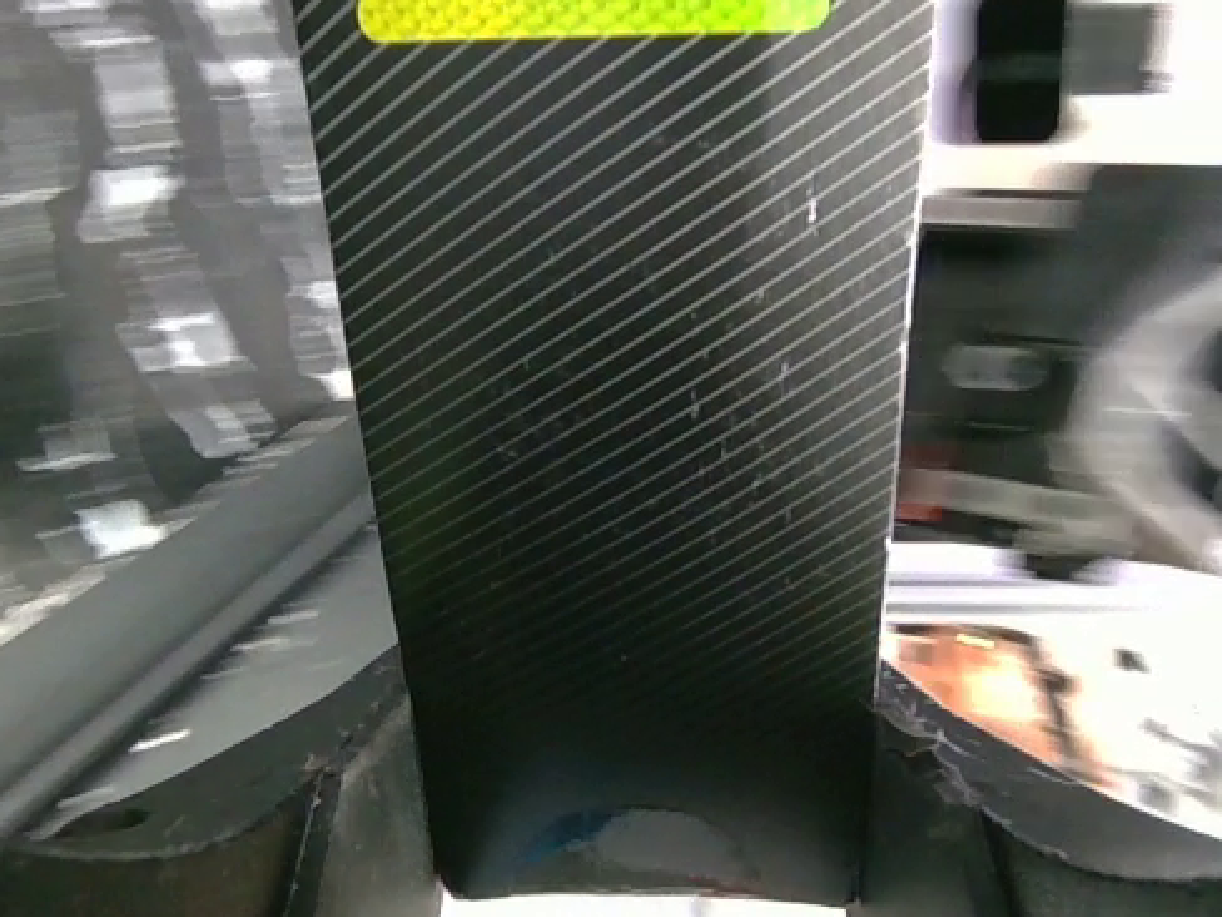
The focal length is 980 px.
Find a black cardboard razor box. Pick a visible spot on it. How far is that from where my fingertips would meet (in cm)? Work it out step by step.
Where the fingertips would meet: at (652, 657), depth ≈ 14.9 cm
Black cardboard razor box: at (619, 151), depth ≈ 8.3 cm
Ahead = object depth − fingertip depth = 8.3 − 14.9 = -6.6 cm
Right of the fingertips ≈ -0.2 cm
Down from the fingertips ≈ -5.2 cm
Total distance = √(ahead² + right² + down²) = √((-6.6)² + (-0.2)² + (-5.2)²) = 8.4 cm
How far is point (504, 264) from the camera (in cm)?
8.8
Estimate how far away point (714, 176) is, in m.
0.08
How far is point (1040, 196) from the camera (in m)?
0.26
